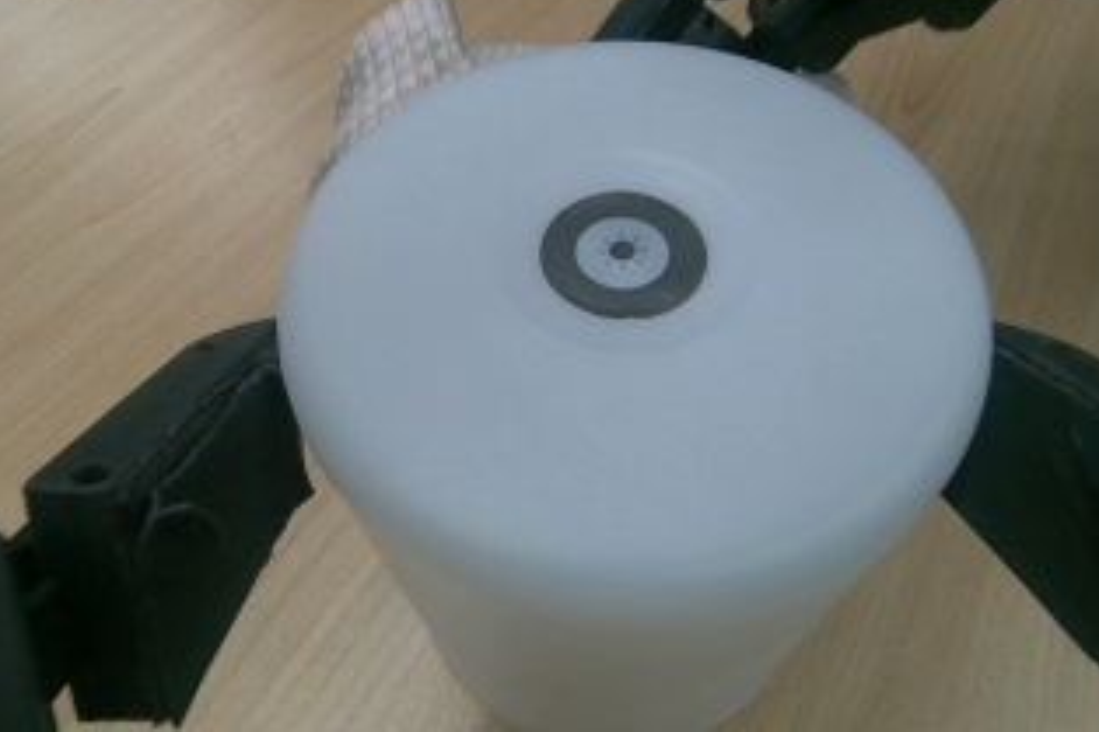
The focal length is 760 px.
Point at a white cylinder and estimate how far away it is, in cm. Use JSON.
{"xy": [635, 320], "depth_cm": 7.1}
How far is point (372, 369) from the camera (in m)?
0.068
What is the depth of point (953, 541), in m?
0.187
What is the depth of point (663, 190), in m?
0.081
